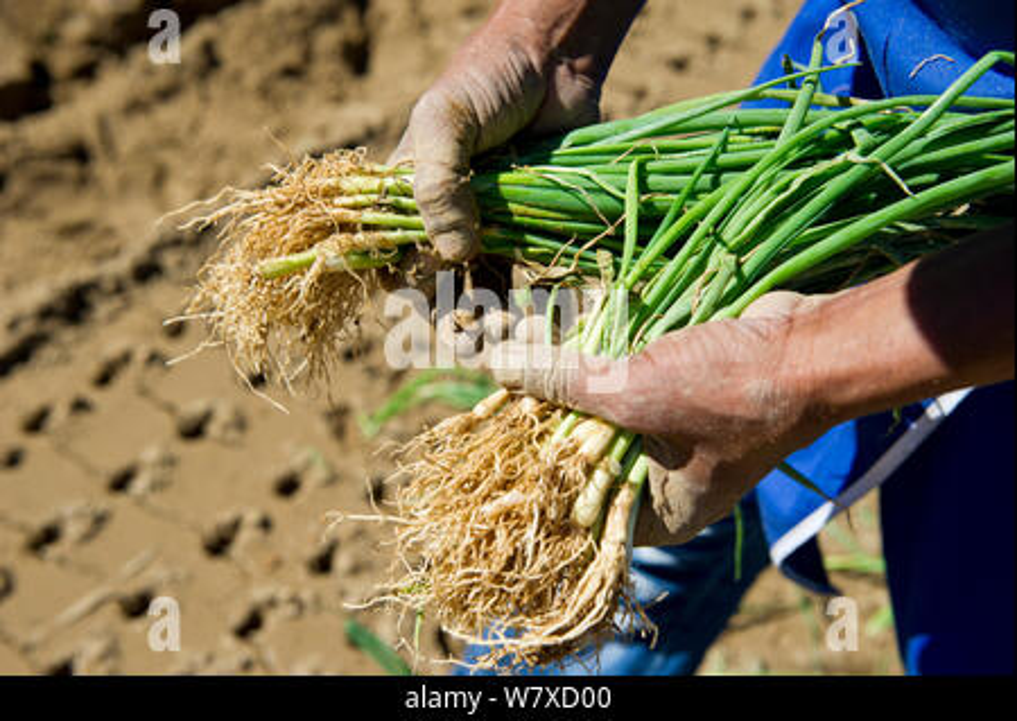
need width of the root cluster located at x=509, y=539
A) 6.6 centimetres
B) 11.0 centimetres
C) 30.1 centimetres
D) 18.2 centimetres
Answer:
B
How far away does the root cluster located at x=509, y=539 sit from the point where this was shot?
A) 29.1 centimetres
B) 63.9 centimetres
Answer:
B
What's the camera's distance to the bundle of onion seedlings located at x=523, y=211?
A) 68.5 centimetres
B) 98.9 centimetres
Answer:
A
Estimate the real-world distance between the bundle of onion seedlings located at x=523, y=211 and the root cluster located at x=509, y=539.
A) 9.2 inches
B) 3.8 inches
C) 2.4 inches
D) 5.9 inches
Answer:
D
